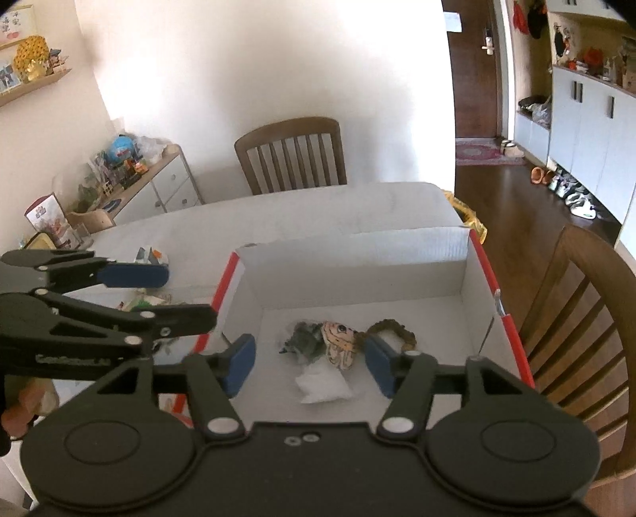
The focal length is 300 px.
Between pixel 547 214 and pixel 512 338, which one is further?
pixel 547 214

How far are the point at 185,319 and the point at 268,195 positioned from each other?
0.57m

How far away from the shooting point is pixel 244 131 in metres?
1.23

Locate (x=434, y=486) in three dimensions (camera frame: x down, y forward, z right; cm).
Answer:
(3.7, 3.8, 2.1)

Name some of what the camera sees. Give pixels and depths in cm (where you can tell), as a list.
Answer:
- crumpled printed wrapper (148, 254): 50.5 cm
- cluttered low cabinet (151, 179): 106.6 cm
- white cardboard box (357, 271): 35.2 cm
- dark packet (303, 339): 32.9 cm
- brown bead bracelet (393, 330)
- crumpled white bag (322, 383): 29.9 cm

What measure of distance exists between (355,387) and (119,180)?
1.32 m

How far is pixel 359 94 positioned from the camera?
1069 mm

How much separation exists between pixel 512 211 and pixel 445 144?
2.869 feet

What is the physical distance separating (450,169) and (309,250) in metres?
1.22

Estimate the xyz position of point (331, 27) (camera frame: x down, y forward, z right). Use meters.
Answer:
(-0.966, 0.872, 0.074)

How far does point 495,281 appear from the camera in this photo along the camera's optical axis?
23.2 centimetres

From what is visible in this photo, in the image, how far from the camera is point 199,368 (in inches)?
3.32

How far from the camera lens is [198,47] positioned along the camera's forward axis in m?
0.94

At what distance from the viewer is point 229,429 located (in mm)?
55

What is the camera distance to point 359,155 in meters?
1.26

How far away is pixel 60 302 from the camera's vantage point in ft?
0.33

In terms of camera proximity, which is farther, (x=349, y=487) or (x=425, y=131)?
(x=425, y=131)

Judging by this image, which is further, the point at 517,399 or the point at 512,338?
the point at 512,338
